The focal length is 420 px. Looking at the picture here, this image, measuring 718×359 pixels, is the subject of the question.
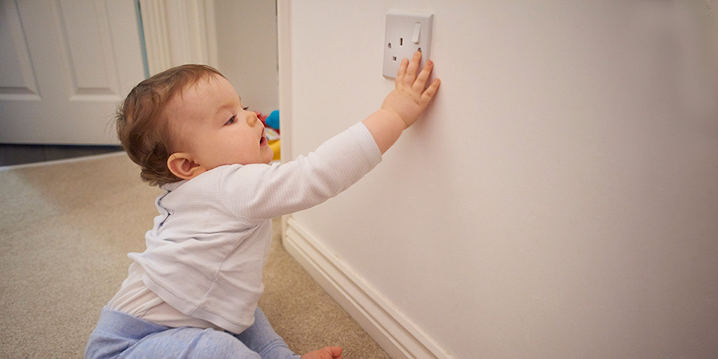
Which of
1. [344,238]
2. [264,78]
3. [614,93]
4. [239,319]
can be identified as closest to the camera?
[614,93]

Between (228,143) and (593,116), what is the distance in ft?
1.63

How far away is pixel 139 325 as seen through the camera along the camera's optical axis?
0.64 metres

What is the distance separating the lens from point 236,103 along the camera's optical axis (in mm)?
675

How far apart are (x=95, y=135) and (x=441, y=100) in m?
1.73

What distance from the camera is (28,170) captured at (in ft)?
4.99

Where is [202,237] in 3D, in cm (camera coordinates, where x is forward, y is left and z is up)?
(64, 24, -9)

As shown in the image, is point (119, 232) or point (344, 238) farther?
point (119, 232)

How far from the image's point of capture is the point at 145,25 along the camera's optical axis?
1.64 m

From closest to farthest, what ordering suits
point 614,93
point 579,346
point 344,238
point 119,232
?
point 614,93 → point 579,346 → point 344,238 → point 119,232

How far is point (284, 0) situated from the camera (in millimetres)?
889

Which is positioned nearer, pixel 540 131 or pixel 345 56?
pixel 540 131

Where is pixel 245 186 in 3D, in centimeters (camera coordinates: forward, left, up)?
(61, 17, -1)

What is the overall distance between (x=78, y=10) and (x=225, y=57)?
0.57 m

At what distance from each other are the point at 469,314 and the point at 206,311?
42 centimetres

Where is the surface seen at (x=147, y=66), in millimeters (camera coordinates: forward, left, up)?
(1756, 896, 480)

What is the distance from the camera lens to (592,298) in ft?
1.62

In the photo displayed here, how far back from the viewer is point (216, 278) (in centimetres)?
66

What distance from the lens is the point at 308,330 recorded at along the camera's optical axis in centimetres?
88

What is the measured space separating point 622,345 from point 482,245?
202 mm

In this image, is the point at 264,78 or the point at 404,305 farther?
the point at 264,78

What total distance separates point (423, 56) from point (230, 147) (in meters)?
0.32

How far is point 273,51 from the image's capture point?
1736 mm
